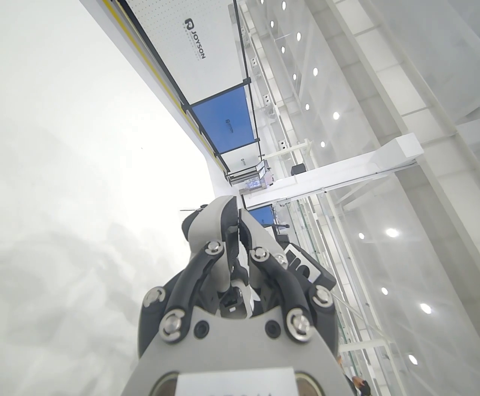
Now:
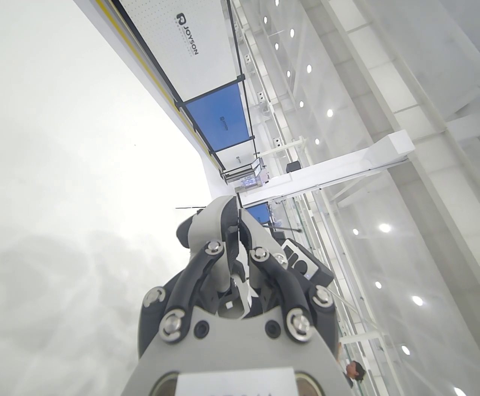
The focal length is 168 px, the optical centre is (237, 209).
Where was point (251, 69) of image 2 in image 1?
[257, 72]
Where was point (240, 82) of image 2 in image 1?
[246, 85]
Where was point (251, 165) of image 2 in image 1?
[256, 168]
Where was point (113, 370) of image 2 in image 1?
[115, 371]
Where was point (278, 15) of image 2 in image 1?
[284, 19]
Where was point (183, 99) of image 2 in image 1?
[190, 102]
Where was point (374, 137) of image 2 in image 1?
[381, 140]
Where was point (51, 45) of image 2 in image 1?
[63, 51]
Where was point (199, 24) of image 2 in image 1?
[207, 29]
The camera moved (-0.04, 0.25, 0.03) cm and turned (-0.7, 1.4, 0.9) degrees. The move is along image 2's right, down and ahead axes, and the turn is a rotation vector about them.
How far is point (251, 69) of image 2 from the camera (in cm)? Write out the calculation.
Match in image 1: (257, 72)
Lens distortion: small
Corrected for the turn = (257, 72) rotated by (0.7, -1.4, -0.9) degrees = (251, 69)
Shift in x = 251 − 251 = 0 px, too small to triangulate
Estimated depth ≈ 555.1 cm
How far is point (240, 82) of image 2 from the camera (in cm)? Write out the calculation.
Match in image 1: (246, 85)
Lens distortion: small
Corrected for the turn = (246, 85) rotated by (0.7, -1.4, -0.9) degrees = (240, 82)
Shift in x = 240 − 240 = 0 px, too small to triangulate
Estimated depth ≈ 223.1 cm
